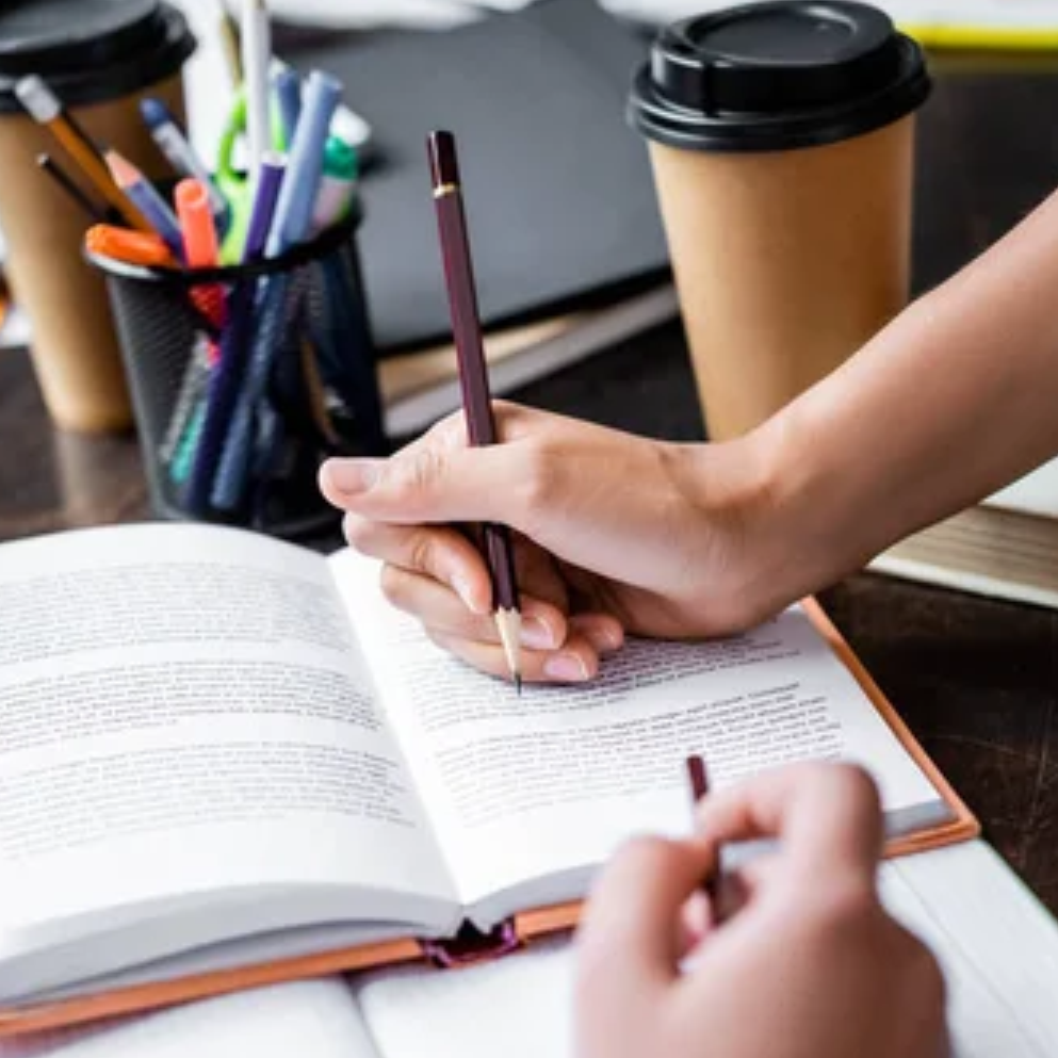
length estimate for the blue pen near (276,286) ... 0.13 metres
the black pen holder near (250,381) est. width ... 0.08 metres
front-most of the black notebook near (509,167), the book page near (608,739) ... The book page
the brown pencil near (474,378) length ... 0.16 metres
